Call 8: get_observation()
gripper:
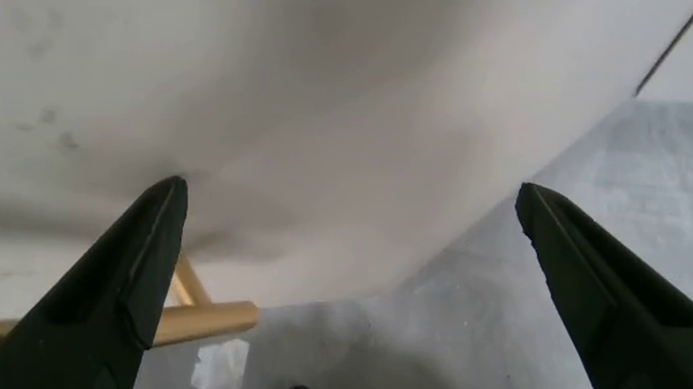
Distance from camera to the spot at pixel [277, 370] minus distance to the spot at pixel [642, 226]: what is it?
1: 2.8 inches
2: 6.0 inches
2

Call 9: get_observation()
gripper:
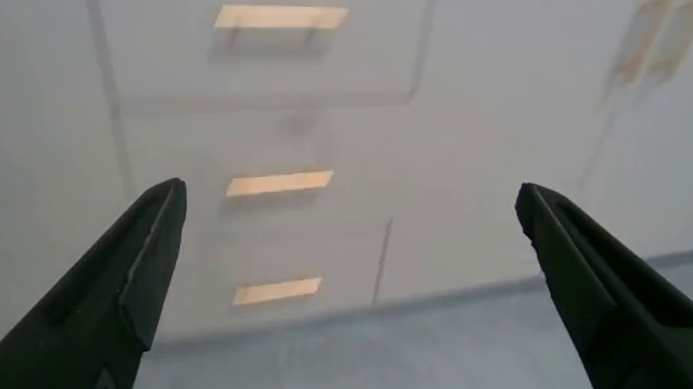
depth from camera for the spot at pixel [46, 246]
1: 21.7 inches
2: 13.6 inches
1

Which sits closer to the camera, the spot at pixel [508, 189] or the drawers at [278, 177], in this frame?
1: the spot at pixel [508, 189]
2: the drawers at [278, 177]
2

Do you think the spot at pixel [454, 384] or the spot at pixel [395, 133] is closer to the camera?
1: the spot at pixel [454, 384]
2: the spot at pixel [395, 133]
2

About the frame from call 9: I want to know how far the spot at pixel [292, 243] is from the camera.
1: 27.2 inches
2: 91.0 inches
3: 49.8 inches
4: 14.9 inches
1

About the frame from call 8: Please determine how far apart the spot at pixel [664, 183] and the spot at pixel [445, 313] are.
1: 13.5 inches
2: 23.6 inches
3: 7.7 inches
1

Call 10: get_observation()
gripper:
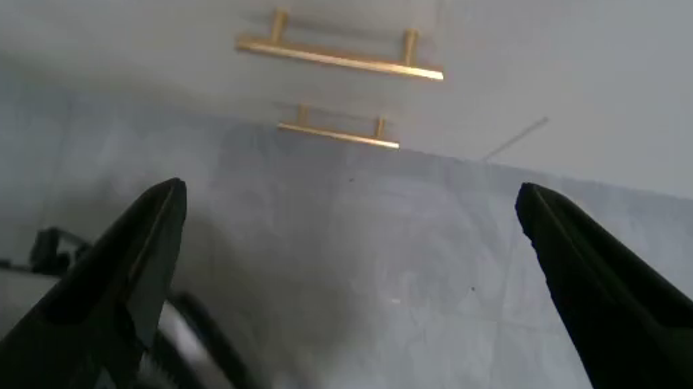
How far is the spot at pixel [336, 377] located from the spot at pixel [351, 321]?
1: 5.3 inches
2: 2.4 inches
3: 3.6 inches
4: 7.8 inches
3

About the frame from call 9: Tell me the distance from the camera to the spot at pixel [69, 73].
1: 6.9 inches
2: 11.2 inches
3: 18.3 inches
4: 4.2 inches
3

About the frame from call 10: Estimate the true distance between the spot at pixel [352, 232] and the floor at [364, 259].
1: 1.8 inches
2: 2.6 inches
1

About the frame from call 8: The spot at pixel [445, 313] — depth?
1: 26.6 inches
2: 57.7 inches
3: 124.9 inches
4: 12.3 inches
1

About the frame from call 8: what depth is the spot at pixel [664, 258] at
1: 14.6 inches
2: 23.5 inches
2

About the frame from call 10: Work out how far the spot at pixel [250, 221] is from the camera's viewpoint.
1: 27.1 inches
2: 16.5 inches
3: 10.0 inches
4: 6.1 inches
1

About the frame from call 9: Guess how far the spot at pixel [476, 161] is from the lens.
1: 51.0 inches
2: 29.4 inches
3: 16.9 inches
2

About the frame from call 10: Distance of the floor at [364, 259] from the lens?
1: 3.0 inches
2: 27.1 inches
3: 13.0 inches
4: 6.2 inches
2

